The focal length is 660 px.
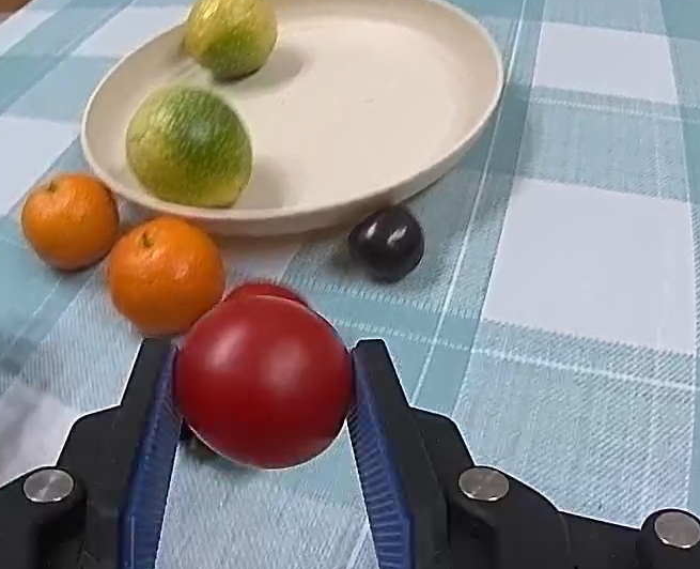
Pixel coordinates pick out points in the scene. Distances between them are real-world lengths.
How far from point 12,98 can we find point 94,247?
200 mm

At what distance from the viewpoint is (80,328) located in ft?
0.77

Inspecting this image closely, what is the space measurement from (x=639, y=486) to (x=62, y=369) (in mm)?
196

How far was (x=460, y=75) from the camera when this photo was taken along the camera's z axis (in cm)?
30.2

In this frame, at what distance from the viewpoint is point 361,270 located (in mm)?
241

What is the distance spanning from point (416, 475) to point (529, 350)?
5.36 inches

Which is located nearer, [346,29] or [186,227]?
[186,227]

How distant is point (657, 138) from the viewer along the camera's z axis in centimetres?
27.3

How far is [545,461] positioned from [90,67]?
0.35m

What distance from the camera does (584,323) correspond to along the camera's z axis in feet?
0.70

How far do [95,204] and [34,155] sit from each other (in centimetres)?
11.1

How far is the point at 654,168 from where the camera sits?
26.0 centimetres

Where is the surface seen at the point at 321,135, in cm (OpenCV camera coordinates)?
(-1.3, -6.8, 29.3)

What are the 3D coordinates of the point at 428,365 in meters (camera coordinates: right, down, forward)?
(0.025, 0.026, 0.210)

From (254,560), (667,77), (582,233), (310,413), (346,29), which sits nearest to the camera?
(310,413)

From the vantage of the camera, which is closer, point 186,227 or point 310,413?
point 310,413

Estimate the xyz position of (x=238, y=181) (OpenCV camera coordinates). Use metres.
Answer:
(-0.043, -0.040, 0.249)

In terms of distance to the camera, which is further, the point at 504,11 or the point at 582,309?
the point at 504,11

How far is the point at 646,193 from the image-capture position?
251mm

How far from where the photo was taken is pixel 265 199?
0.878 feet

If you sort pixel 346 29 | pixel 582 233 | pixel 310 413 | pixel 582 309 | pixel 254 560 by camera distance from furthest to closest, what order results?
1. pixel 346 29
2. pixel 582 233
3. pixel 582 309
4. pixel 254 560
5. pixel 310 413

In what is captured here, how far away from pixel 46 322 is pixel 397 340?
0.14 m

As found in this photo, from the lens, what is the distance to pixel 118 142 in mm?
294
